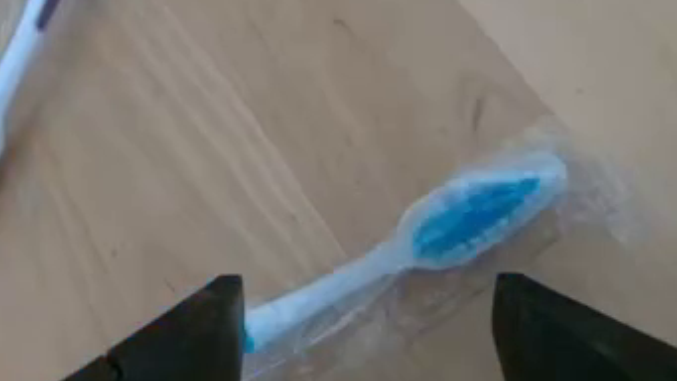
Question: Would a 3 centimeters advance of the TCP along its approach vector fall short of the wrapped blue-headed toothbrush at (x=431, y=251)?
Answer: No

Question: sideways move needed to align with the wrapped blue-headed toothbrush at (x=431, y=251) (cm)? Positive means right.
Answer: 1.4

